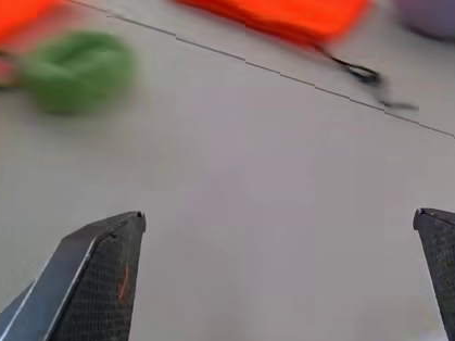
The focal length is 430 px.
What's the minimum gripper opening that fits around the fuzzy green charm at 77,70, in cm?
about 4.1cm
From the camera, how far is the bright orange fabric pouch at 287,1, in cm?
about 41.2cm
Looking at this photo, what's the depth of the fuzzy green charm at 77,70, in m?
about 0.227m
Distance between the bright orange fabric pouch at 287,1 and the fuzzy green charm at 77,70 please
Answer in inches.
about 10.2in
